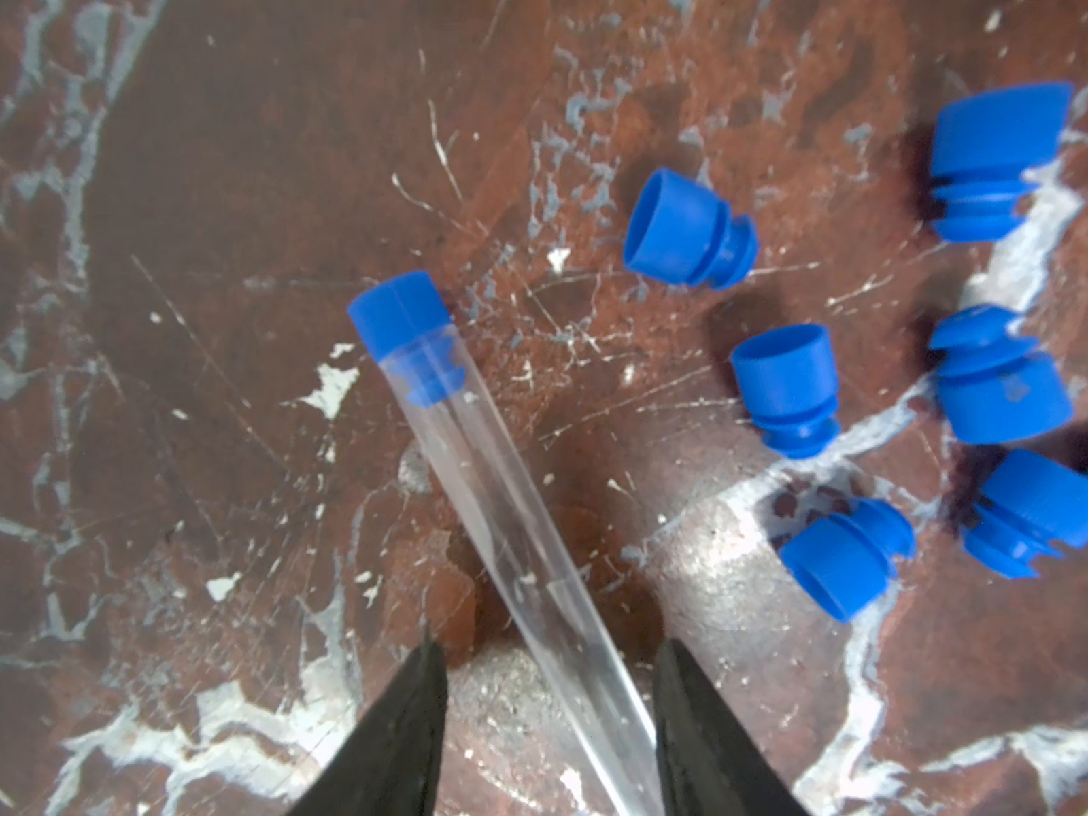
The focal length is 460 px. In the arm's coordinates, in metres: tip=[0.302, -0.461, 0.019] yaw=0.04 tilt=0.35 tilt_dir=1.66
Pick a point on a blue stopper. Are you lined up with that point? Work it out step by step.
Blue stopper: at (400, 311)
Spot straight below the gripper: (548, 663)
Error right in the image: about -0.024 m
Error up in the image: about 0.067 m
Image right, in the arm's axes = (cos(yaw), sin(yaw)) = (cos(0.04), sin(0.04)) = (0.999, 0.040)
Image up, in the arm's axes = (-sin(yaw), cos(yaw)) = (-0.040, 0.999)
Move = error right * image right + error up * image up = -0.024 * (0.999, 0.040) + 0.067 * (-0.040, 0.999) = (-0.027, 0.066) m
New position = tip + move = (0.302, -0.461) + (-0.027, 0.066) = (0.275, -0.395) m
Distance to move = sqrt((-0.027)^2 + 0.066^2) = 0.071 m
Lined up (within 0.02 m)? 0.071 >= 0.02, so no
